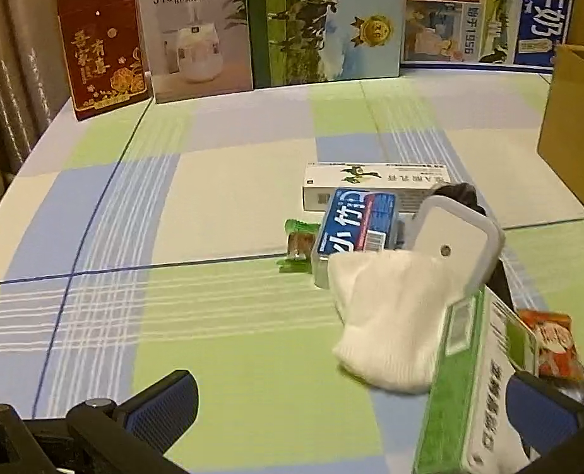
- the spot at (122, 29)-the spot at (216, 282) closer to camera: spot at (216, 282)
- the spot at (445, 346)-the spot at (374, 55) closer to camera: spot at (445, 346)
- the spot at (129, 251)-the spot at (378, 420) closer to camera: spot at (378, 420)
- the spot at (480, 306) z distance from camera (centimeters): 24.1
